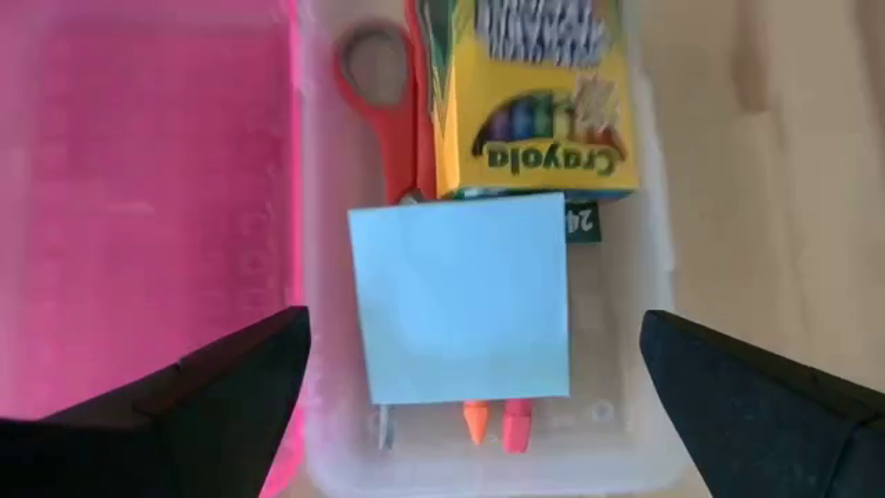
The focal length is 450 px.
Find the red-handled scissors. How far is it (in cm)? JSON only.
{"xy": [376, 89], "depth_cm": 20.8}
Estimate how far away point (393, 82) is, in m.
0.21
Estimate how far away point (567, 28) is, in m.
0.16
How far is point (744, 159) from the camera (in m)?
0.20
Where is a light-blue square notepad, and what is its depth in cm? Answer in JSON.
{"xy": [459, 262], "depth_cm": 15.7}
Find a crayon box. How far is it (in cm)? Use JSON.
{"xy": [533, 112], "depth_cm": 15.6}
